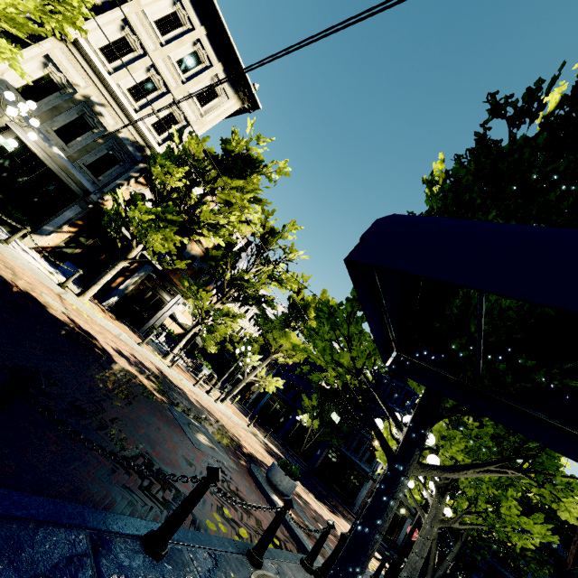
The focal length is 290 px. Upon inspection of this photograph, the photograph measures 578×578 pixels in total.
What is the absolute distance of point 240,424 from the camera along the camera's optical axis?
17906mm

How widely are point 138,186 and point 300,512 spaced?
1598 cm

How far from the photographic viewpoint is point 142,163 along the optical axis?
14555 mm

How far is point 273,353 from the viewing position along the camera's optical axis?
64.3 ft

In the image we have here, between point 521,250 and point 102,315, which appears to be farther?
point 102,315

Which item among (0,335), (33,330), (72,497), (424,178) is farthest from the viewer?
(424,178)

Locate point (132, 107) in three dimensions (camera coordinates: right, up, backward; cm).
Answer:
(-748, 868, -1379)

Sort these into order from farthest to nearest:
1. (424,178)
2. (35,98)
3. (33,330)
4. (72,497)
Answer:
(35,98)
(424,178)
(33,330)
(72,497)

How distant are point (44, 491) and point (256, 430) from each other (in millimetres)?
22370

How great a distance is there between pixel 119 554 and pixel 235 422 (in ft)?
52.6

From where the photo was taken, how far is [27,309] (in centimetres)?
622

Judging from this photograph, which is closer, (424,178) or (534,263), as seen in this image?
(534,263)

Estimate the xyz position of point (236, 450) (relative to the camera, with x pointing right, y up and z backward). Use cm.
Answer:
(-191, -581, -1042)

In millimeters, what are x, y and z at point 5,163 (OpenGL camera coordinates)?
(-11289, 5023, -11523)

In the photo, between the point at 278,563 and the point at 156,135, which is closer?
the point at 278,563

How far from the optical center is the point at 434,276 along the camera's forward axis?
79.9 inches

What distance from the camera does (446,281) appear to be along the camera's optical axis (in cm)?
197

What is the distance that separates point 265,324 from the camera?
61.9 ft

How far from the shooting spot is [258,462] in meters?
11.7

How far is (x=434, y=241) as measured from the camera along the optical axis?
2.26 metres

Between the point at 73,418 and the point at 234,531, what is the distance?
310 cm

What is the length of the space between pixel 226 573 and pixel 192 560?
543 millimetres

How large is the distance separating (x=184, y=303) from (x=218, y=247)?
18.9 feet
